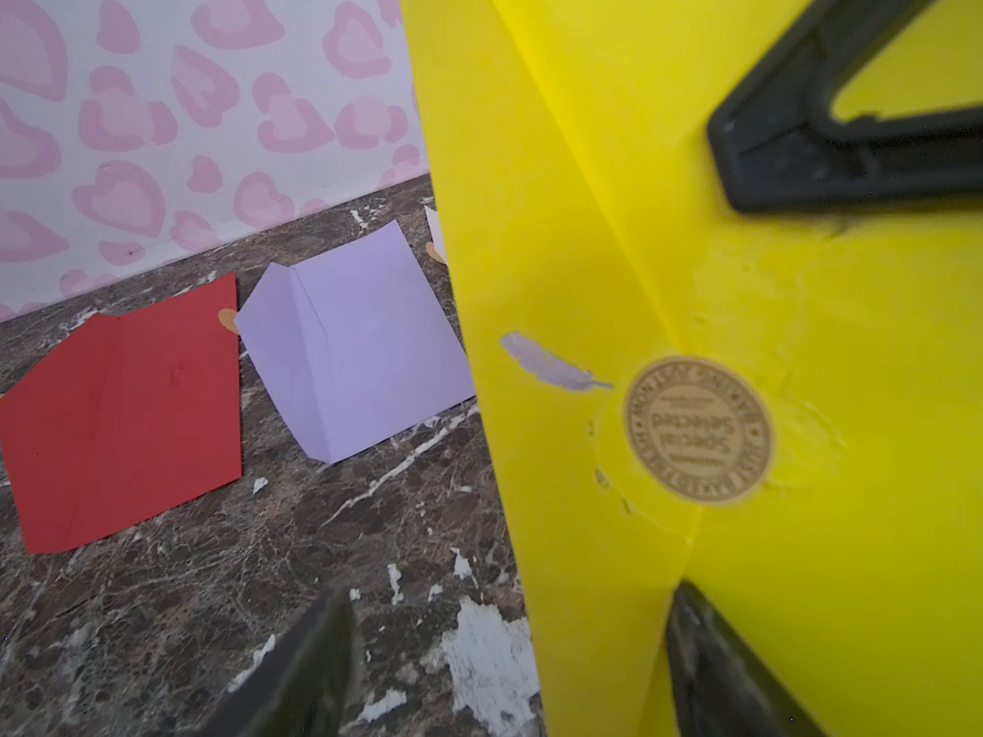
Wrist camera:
to get to the round tan sticker at (698, 428), which way does the gripper go and how far on each axis
Report lengths in metres.

Looks like 0.033 m right, 0.037 m up and 0.005 m forward.

